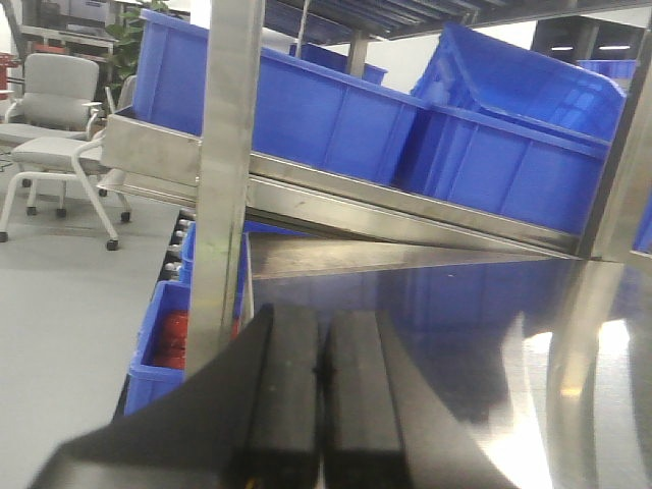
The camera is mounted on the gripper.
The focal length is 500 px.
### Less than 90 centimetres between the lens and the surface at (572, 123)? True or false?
false

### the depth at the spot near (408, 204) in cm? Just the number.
77.5

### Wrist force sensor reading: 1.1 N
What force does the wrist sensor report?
The wrist sensor reports a force of 1.1 N.

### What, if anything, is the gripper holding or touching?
The gripper does not appear to be holding anything.

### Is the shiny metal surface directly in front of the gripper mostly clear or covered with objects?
The metal surface is mostly clear.

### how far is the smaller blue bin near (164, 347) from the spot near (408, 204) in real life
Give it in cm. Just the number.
76.8

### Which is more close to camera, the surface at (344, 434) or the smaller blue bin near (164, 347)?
surface at (344, 434)

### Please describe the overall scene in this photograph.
The photograph shows an indoor workspace with a shiny metal work surface in the foreground and large blue plastic bins resting on a metal surface behind it. Grey chairs on casters stand on a pale floor at the left, with some green foliage behind them. Dark gripper fingers are visible at the lower edge of the view.

